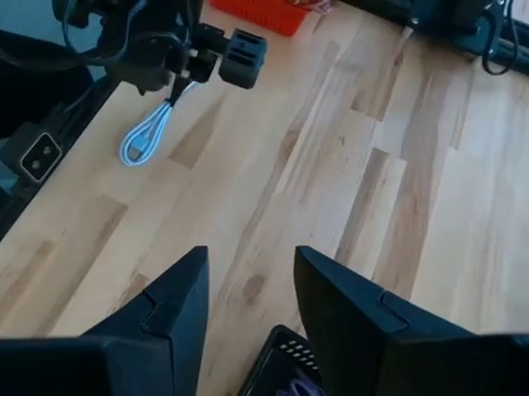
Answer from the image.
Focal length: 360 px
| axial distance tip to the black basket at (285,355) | 163 mm. |
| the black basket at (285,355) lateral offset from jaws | 48 mm right. |
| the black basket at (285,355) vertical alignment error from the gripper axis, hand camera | 198 mm down. |
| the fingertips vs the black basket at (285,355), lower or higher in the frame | Higher. |
